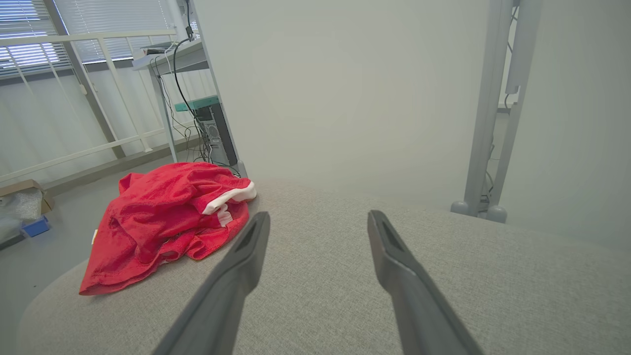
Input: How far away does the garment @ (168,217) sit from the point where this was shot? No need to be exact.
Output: I'd say 34 cm.
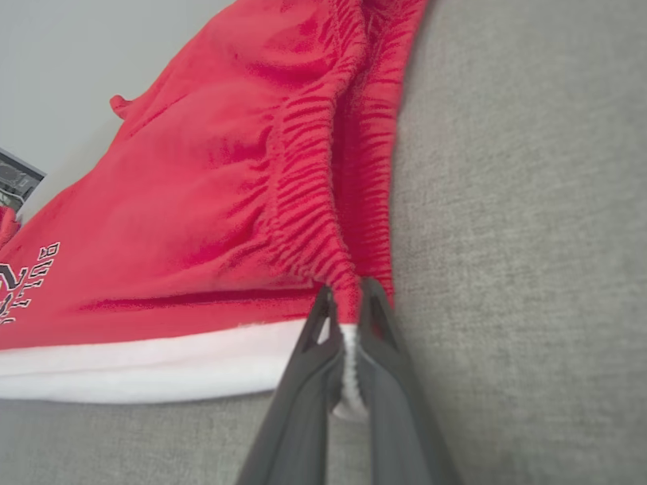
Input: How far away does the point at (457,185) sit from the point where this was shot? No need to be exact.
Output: I'd say 11 cm.
